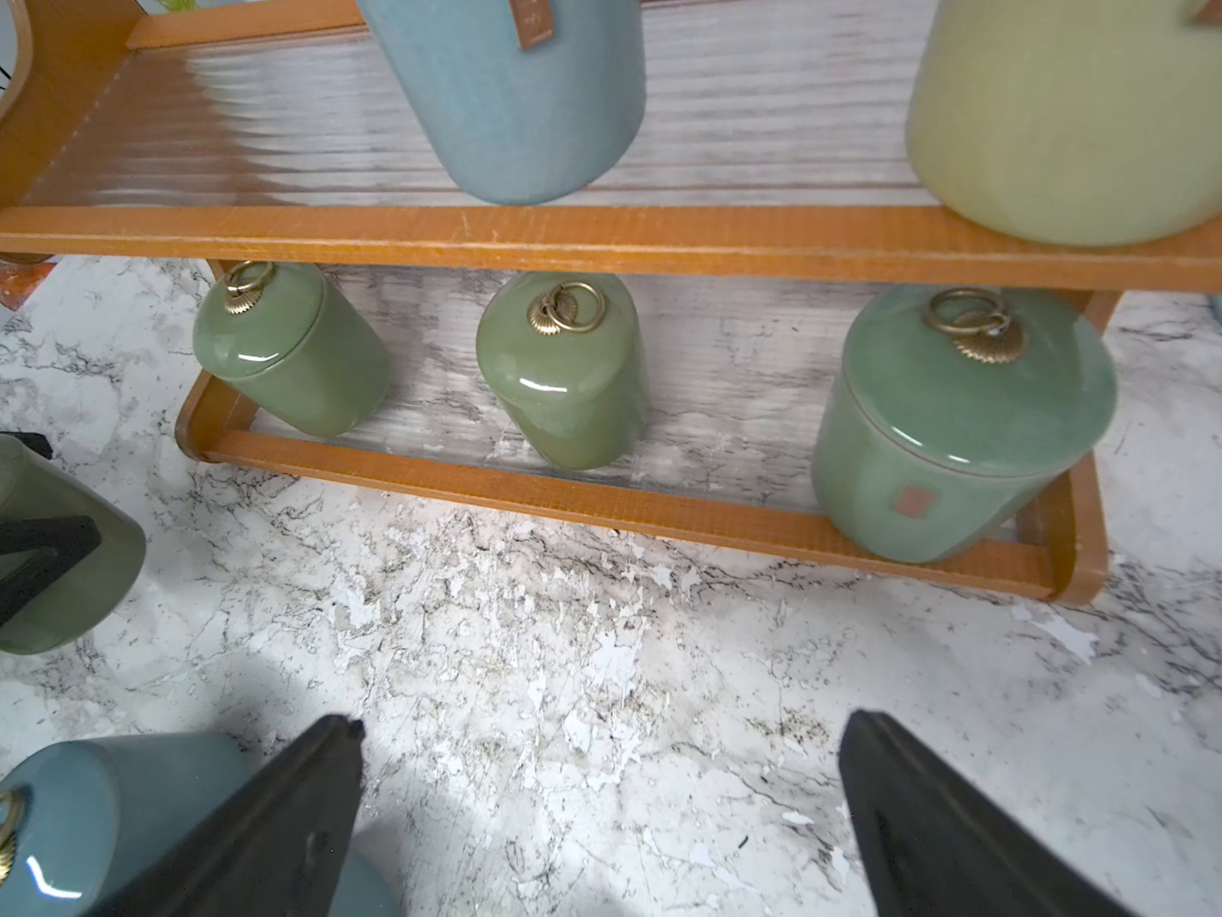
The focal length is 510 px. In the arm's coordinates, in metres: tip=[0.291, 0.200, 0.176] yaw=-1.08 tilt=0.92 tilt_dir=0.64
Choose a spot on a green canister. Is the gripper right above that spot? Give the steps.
Green canister: pixel (974, 387)
Spot straight below the gripper: (656, 729)
Offset right in the picture ≈ 0.113 m
Offset up in the picture ≈ 0.093 m
Picture right, in the arm's axes = (cos(yaw), sin(yaw)) = (cos(-1.08), sin(-1.08)) = (0.471, -0.882)
Picture up, in the arm's axes = (-sin(yaw), cos(yaw)) = (0.882, 0.471)
Move = offset right * picture right + offset up * picture up = 0.113 * (0.471, -0.882) + 0.093 * (0.882, 0.471) = (0.135, -0.056) m
Goal = tip + move = (0.291, 0.200) + (0.135, -0.056) = (0.426, 0.144) m
Distance to move = sqrt(0.135^2 + (-0.056)^2) = 0.146 m
Lined up (within 0.02 m)? 0.146 >= 0.02, so no
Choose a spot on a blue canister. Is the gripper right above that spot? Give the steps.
Blue canister: pixel (531, 119)
Spot straight below the gripper: (656, 729)
Offset right in the picture ≈ -0.014 m
Offset up in the picture ≈ 0.145 m
Picture right, in the arm's axes = (cos(yaw), sin(yaw)) = (cos(-1.08), sin(-1.08)) = (0.471, -0.882)
Picture up, in the arm's axes = (-sin(yaw), cos(yaw)) = (0.882, 0.471)
Move = offset right * picture right + offset up * picture up = -0.014 * (0.471, -0.882) + 0.145 * (0.882, 0.471) = (0.121, 0.081) m
Goal = tip + move = (0.291, 0.200) + (0.121, 0.081) = (0.412, 0.281) m
Distance to move = sqrt(0.121^2 + 0.081^2) = 0.146 m
Lined up (within 0.02 m)? 0.146 >= 0.02, so no
